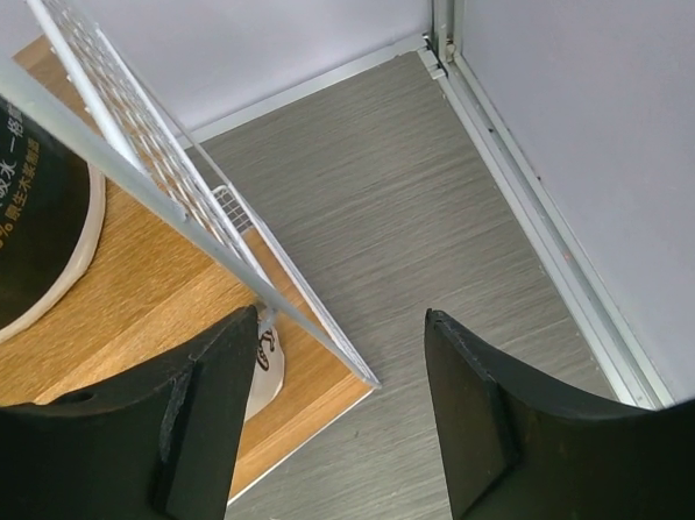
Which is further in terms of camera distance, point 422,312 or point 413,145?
point 413,145

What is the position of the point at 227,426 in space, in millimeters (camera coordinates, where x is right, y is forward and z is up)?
(-30, 114, -42)

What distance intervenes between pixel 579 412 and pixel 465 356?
0.035 m

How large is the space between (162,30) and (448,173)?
0.974 feet

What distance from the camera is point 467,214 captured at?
415mm

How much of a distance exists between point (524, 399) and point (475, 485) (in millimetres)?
27

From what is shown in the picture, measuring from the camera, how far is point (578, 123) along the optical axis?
354 mm

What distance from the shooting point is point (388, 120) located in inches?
18.36

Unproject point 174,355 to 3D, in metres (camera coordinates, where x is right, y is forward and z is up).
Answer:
(-0.038, 0.100, -0.021)

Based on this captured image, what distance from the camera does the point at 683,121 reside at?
0.254m

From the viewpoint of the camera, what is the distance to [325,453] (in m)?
0.366

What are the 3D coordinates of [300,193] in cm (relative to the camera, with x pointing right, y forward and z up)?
(-4.6, 45.6, 6.6)

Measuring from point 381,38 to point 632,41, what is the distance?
0.297m

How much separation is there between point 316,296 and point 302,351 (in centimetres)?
5.3

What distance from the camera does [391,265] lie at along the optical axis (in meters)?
0.411

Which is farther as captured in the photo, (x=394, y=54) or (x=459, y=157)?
(x=394, y=54)

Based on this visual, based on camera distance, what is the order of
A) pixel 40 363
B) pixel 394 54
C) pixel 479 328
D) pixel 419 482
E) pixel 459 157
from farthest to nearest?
pixel 394 54
pixel 459 157
pixel 479 328
pixel 419 482
pixel 40 363

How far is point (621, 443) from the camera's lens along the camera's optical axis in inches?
1.81

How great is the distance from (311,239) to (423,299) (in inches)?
4.74

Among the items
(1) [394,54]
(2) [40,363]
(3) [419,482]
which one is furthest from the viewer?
(1) [394,54]

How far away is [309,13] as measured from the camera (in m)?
0.452

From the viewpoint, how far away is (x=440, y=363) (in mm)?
121
